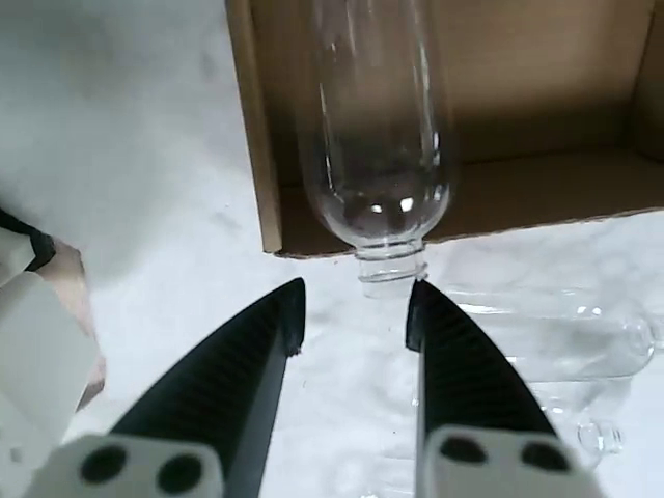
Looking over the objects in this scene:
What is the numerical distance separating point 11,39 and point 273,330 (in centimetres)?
13.6

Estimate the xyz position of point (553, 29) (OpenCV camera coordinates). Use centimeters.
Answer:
(8.3, -8.6, 18.3)

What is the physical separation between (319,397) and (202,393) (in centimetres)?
16.9

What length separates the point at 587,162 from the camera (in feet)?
0.644

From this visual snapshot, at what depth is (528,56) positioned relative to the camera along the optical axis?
0.187 metres

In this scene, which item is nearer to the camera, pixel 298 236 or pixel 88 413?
pixel 298 236

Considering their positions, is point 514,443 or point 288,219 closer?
point 514,443

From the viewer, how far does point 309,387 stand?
0.249 m

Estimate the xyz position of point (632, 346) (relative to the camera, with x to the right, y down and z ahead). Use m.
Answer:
(0.156, 0.052, 0.251)

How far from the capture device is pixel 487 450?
77 millimetres

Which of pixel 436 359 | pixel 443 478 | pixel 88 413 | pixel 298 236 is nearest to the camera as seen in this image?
pixel 443 478

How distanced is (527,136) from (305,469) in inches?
8.56

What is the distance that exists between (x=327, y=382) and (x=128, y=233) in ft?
0.406

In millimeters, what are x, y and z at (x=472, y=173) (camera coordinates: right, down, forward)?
(54, -31, 194)

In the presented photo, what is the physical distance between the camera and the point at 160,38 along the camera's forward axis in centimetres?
16.3

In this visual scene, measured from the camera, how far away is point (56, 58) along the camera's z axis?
0.160 metres

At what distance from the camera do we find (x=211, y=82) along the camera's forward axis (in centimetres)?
17.3

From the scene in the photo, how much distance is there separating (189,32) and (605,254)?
205mm

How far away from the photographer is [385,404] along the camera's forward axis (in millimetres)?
259

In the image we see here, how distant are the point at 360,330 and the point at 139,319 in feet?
0.343

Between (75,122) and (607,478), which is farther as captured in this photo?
(607,478)

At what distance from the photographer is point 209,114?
17.8 cm

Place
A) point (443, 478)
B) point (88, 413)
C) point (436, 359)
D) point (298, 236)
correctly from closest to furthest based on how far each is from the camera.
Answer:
point (443, 478) < point (436, 359) < point (298, 236) < point (88, 413)
